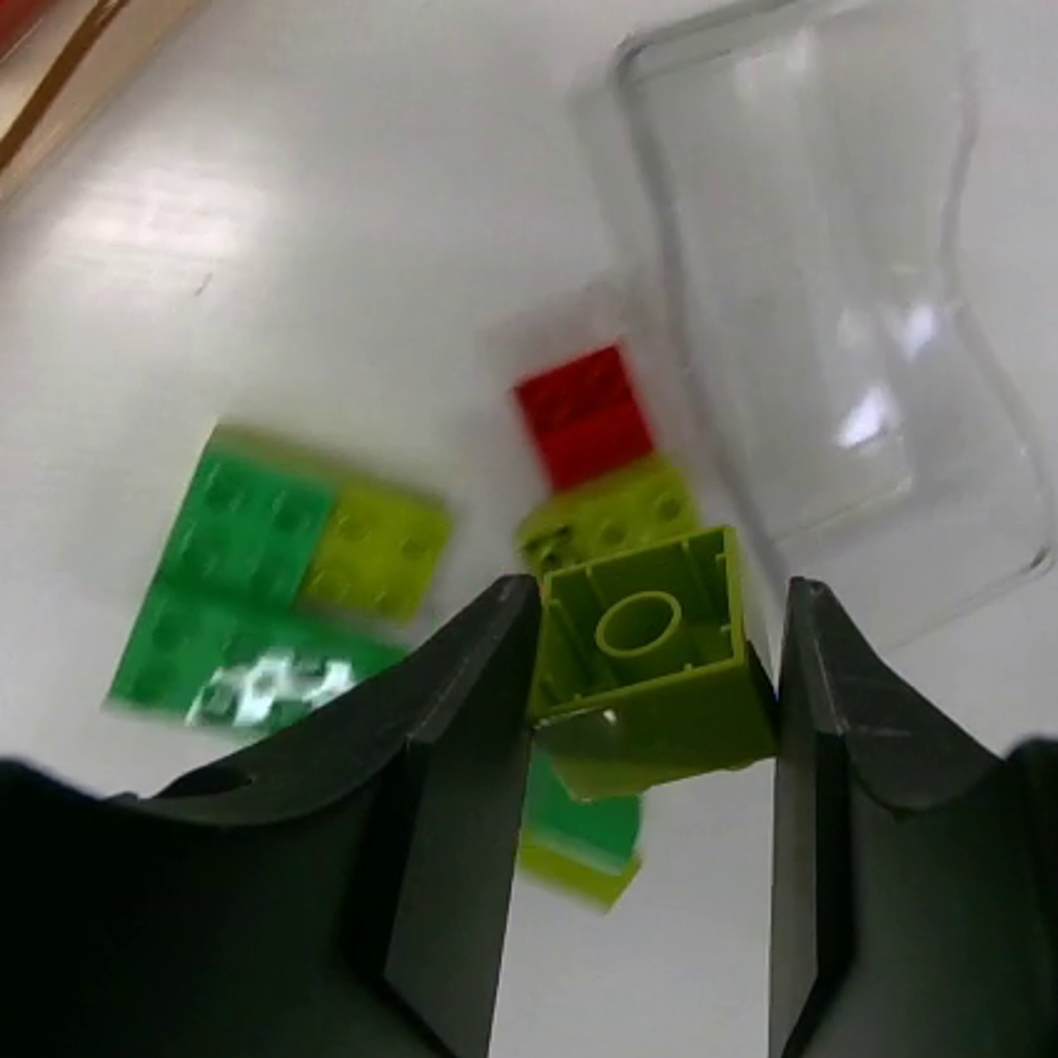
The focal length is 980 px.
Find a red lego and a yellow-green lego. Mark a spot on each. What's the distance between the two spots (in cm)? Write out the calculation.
Red lego: at (580, 405), depth ≈ 25.9 cm
Yellow-green lego: at (640, 505), depth ≈ 25.2 cm
Offset across the image ≈ 3.1 cm
Depth offset = 25.9 − 25.2 = 0.7 cm
Total distance = √(offset across the image² + depth offset²) = √(3.1² + 0.7²) = 3.2 cm
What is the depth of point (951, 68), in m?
0.29
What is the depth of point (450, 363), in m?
0.26
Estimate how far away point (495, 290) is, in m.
0.26
